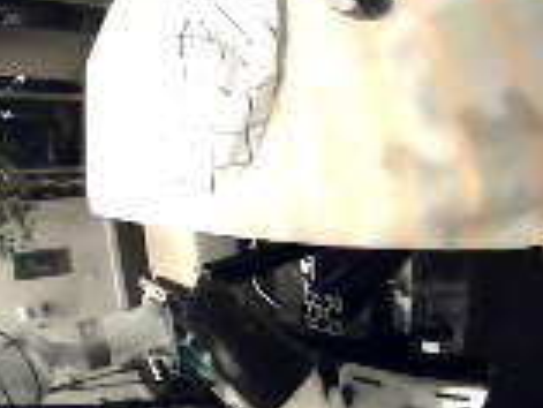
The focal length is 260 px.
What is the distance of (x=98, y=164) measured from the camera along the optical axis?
3.397ft

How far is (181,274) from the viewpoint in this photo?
4.289 feet

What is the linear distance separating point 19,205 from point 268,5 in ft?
8.44

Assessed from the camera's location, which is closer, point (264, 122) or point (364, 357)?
point (364, 357)

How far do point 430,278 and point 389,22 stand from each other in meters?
0.53

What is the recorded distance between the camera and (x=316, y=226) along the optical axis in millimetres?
322

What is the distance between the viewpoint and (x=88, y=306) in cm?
280.7

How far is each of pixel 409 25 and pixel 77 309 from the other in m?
3.85

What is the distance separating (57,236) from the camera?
99.92 inches

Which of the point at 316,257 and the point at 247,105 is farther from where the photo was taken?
the point at 316,257

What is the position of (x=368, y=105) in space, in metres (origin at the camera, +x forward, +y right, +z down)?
(0.259, 0.102, -0.096)

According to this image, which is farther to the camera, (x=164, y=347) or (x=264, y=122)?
(x=164, y=347)

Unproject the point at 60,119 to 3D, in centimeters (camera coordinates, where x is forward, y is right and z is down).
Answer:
(273.5, -280.9, -108.5)

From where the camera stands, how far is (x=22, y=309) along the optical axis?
218.3 centimetres

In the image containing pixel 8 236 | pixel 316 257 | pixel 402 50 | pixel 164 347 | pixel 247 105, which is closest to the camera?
pixel 402 50

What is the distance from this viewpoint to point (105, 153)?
93.4cm

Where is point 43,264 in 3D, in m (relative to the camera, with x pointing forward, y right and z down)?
(2.386, -2.586, 0.833)

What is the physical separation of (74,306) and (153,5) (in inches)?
138.82

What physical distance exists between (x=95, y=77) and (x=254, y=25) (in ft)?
4.00

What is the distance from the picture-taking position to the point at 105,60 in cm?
90.1

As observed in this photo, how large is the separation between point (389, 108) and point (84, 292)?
370.6cm

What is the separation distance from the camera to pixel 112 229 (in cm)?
307.2

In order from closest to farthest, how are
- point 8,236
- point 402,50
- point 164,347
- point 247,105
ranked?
point 402,50 < point 247,105 < point 164,347 < point 8,236
